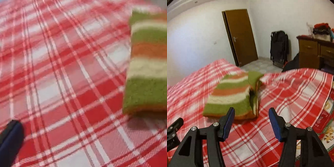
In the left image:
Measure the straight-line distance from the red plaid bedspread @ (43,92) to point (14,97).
6.7 centimeters
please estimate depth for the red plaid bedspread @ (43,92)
35.1 centimeters
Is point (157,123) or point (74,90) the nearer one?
point (157,123)
